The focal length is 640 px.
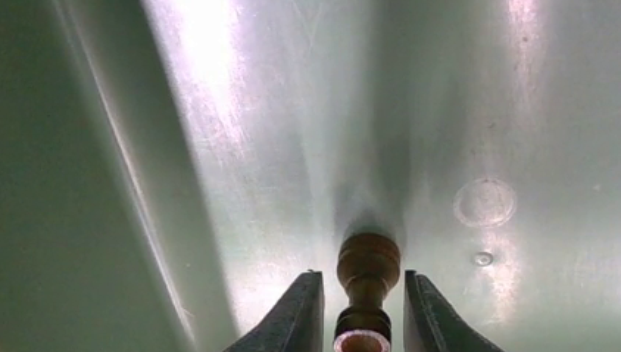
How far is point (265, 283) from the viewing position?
17.7cm

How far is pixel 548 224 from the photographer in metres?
0.15

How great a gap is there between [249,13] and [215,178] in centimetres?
4.3

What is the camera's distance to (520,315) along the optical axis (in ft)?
0.57

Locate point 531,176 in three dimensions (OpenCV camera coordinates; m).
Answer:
(0.053, 0.000, 0.146)

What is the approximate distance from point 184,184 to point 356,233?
4.5 cm

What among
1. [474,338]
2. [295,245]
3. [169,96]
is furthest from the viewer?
[295,245]

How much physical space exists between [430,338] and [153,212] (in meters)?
0.09

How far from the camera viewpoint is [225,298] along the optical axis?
0.597 ft

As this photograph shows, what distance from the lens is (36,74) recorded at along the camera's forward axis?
127 mm

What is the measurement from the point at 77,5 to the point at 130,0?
0.01m

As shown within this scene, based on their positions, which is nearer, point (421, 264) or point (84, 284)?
point (84, 284)

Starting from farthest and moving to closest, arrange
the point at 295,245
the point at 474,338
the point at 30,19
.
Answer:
the point at 295,245 → the point at 30,19 → the point at 474,338

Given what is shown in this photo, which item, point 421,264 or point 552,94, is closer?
point 552,94

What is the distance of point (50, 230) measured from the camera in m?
0.13

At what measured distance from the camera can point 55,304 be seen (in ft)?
0.42

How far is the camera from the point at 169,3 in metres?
0.13

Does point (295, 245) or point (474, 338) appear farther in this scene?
point (295, 245)

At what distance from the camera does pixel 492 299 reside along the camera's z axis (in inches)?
6.73

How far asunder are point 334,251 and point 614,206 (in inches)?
2.81

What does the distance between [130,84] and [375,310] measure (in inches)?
2.94

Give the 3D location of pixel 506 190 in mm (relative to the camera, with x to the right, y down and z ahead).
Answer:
(48, 4, 150)

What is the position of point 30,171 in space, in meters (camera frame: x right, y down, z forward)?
(-0.052, -0.001, 0.123)
